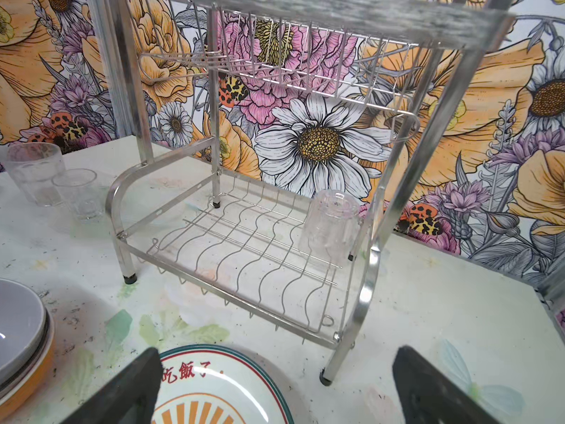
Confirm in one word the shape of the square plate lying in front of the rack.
Round

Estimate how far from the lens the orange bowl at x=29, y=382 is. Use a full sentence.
Seen from the camera, the orange bowl at x=29, y=382 lies at a depth of 0.196 metres.

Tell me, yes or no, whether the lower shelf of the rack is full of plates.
No, there are no plates on it.

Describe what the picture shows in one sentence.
A metal dish rack with a clear glass on its lower shelf stands on a pale table in front of a floral backdrop, with more glasses, stacked bowls and a patterned plate nearby.

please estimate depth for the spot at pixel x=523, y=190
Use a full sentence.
Relative to the camera, the spot at pixel x=523, y=190 sits at a depth of 0.470 metres.

